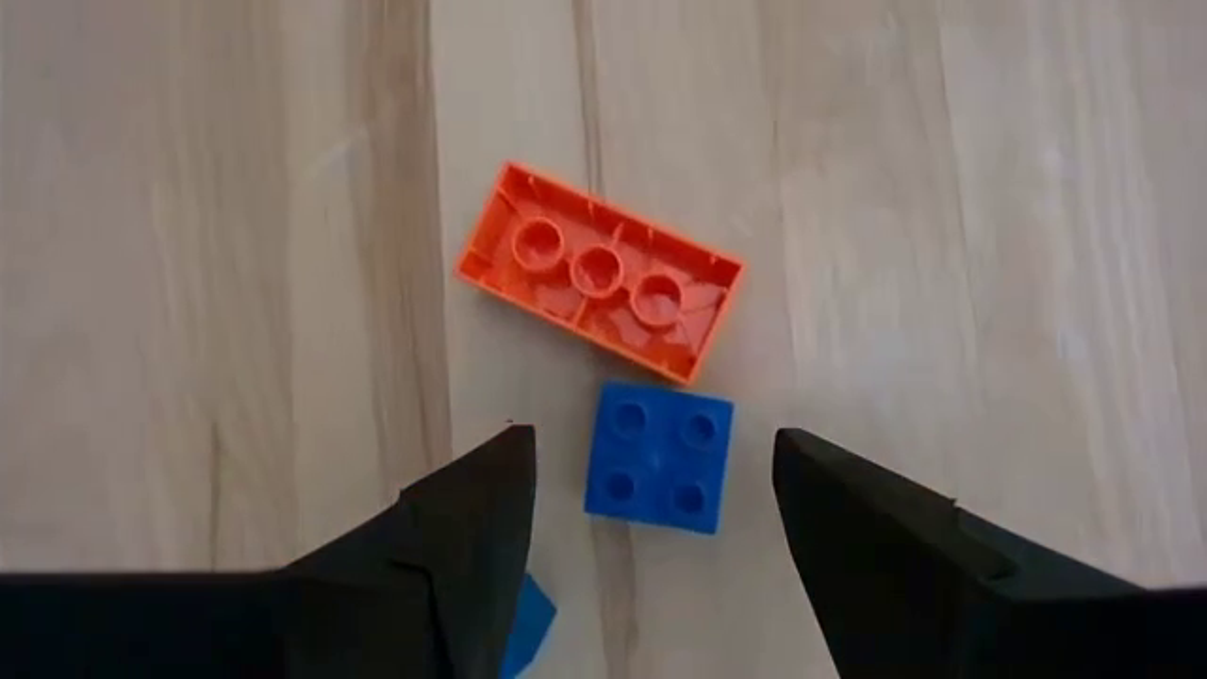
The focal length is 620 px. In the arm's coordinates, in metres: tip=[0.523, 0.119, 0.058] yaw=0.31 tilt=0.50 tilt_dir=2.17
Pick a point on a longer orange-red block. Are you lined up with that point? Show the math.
Longer orange-red block: pixel (598, 270)
Spot straight below the gripper: (676, 439)
Gap right in the image: about -0.019 m
Gap up in the image: about 0.041 m
Image right, in the arm's axes = (cos(yaw), sin(yaw)) = (cos(0.31), sin(0.31)) = (0.952, 0.305)
Image up, in the arm's axes = (-sin(yaw), cos(yaw)) = (-0.305, 0.952)
Move = gap right * image right + gap up * image up = -0.019 * (0.952, 0.305) + 0.041 * (-0.305, 0.952) = (-0.031, 0.033) m
New position = tip + move = (0.523, 0.119) + (-0.031, 0.033) = (0.492, 0.152) m
Length of the move = sqrt((-0.031)^2 + 0.033^2) = 0.045 m
Lined up (within 0.02 m)? 0.045 >= 0.02, so no
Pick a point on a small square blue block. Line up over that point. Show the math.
Small square blue block: pixel (659, 455)
Spot straight below the gripper: (676, 439)
Gap right in the image: about -0.004 m
Gap up in the image: about -0.004 m
Image right, in the arm's axes = (cos(yaw), sin(yaw)) = (cos(0.31), sin(0.31)) = (0.952, 0.305)
Image up, in the arm's axes = (-sin(yaw), cos(yaw)) = (-0.305, 0.952)
Move = gap right * image right + gap up * image up = -0.004 * (0.952, 0.305) + (-0.004) * (-0.305, 0.952) = (-0.003, -0.005) m
New position = tip + move = (0.523, 0.119) + (-0.003, -0.005) = (0.520, 0.114) m
Length of the move = sqrt((-0.003)^2 + (-0.005)^2) = 0.006 m
Lined up already (within 0.02 m)? 0.006 < 0.02, so yes
